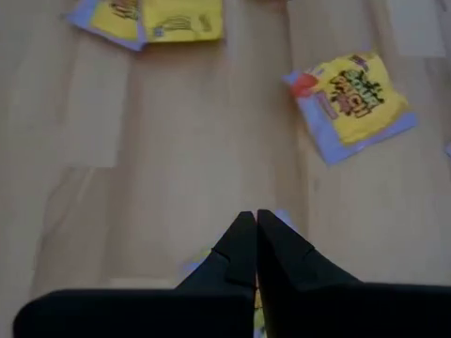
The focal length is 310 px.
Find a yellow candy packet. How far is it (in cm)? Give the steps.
Location: (180, 20)
Edges: (143, 21), (222, 21)
Size in the image = 222 - 143 = 79 px
True size: about 6.6 cm
Depth = focal length * true size / size in the image = 310 * 6.6 / 79 = 25.9 cm
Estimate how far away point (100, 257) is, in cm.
20.6
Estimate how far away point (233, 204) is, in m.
0.218
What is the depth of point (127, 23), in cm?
25.6
